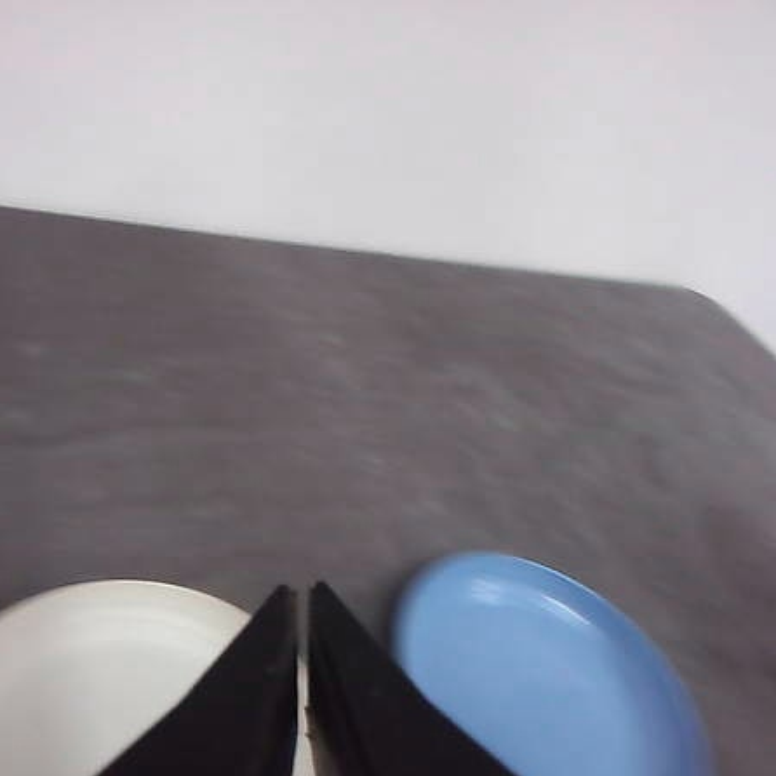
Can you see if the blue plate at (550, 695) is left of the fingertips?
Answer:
No
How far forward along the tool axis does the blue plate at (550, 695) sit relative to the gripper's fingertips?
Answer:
11.7 in
